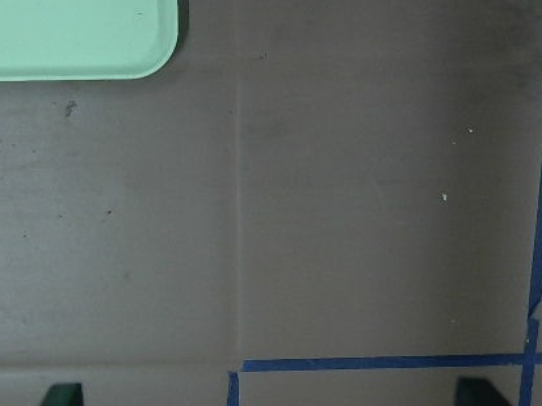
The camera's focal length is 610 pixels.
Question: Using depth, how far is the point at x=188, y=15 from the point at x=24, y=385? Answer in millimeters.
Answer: 312 millimeters.

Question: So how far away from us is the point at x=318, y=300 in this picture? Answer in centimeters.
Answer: 47.7 centimeters.

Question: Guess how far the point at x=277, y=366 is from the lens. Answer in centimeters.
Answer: 48.7 centimeters.

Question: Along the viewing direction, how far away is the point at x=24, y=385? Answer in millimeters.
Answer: 471 millimeters.

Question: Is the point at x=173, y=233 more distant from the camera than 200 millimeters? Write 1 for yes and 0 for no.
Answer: 1

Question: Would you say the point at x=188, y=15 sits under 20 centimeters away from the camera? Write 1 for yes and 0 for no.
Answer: 0

